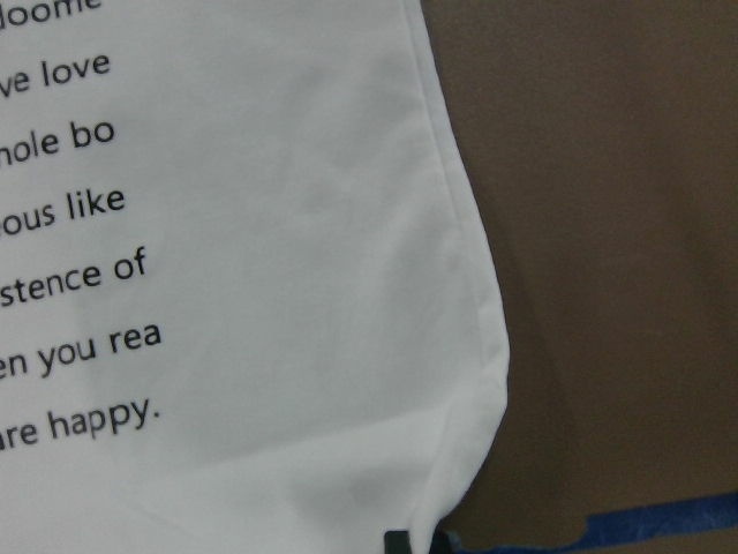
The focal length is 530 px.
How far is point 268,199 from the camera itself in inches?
6.64

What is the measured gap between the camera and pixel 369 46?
0.169 meters

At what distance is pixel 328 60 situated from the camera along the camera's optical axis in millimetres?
169

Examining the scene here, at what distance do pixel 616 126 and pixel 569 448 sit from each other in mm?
100

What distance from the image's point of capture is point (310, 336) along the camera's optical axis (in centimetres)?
16.7

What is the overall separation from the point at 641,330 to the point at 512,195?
0.057m

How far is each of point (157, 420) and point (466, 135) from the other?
0.132 meters

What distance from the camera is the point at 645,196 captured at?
16.4 centimetres

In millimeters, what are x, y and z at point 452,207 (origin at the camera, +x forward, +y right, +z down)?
(165, 25, -21)

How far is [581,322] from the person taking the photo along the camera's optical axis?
0.536 ft

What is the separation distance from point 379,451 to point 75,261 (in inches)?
4.46

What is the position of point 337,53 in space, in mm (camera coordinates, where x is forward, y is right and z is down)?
(169, -11, -70)

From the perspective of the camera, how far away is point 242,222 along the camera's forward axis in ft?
0.554

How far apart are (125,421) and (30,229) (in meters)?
0.069

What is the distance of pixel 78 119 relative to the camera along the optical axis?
172 millimetres

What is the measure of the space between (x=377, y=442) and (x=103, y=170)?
12.3 centimetres

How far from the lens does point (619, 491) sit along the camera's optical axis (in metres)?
0.160

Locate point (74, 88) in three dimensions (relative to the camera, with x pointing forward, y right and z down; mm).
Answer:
(173, -96, -61)
